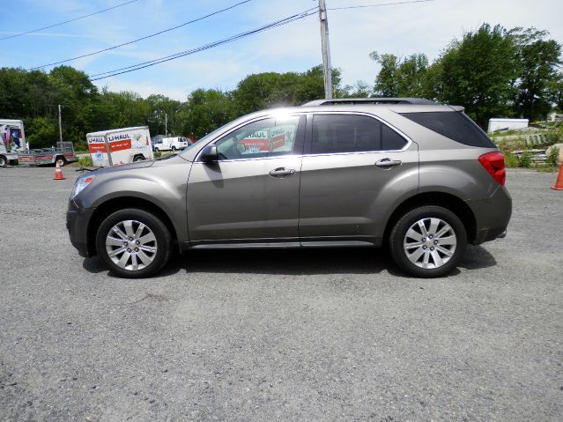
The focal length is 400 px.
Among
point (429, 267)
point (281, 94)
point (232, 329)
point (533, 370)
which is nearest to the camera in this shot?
point (533, 370)

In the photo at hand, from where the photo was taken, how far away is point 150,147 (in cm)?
2320

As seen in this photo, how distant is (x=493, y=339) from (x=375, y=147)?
6.80 feet

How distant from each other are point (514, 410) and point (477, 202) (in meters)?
2.30

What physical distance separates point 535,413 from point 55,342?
3.16 meters

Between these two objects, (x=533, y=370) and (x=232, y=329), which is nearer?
(x=533, y=370)

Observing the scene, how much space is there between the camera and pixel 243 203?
408 centimetres

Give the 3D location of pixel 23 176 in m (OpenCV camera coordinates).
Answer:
(-12.12, -1.61, 18.78)

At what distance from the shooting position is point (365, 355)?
8.98 feet

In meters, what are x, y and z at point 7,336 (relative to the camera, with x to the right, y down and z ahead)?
(-2.11, 0.96, 3.08)

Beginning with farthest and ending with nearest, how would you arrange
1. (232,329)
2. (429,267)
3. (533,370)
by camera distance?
(429,267)
(232,329)
(533,370)

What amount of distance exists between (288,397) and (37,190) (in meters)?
12.9

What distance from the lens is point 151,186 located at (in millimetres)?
4123

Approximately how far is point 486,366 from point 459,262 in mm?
1815

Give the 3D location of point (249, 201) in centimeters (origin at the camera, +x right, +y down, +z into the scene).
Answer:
(-32, -10, 408)

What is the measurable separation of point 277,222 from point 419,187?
58.0 inches

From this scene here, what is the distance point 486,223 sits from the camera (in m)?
4.04

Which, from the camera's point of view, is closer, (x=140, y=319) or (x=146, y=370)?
(x=146, y=370)

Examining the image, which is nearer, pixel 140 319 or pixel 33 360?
pixel 33 360

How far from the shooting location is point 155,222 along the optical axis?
4150 mm

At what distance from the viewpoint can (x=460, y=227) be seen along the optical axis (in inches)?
157

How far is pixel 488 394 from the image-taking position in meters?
2.30

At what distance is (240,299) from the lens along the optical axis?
373 cm
